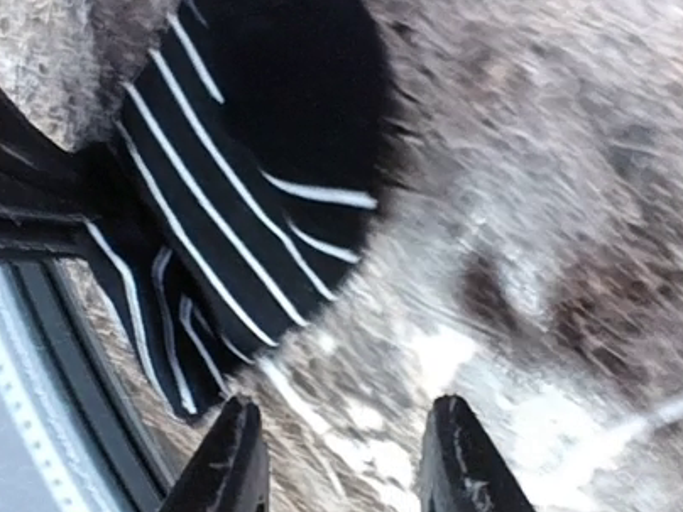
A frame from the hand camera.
Q: The spot at 188,141 or the spot at 479,97: which one is farther away from the camera? Return JSON.
A: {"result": "spot at 188,141"}
Q: Depth to the spot at 502,419, please. Measure in centimetres. Return JSON.
A: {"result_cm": 12.1}
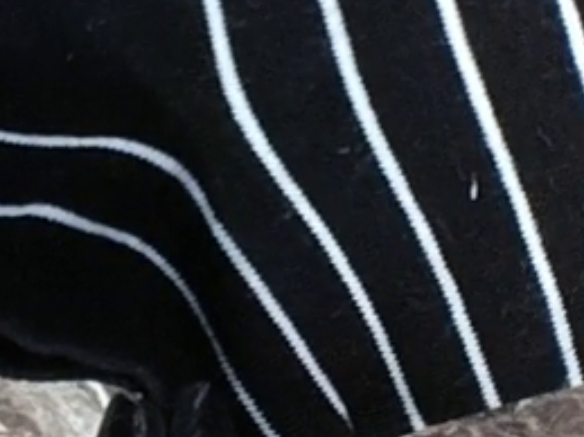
Q: Depth to the spot at 62,25, please. Measure in centimetres. Return JSON.
A: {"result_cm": 9.6}
